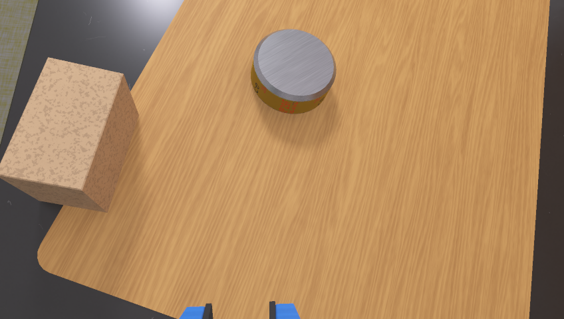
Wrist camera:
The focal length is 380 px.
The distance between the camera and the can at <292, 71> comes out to 372 millimeters.
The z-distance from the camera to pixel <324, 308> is 334 millimeters.
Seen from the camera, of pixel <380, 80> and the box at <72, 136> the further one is pixel <380, 80>.
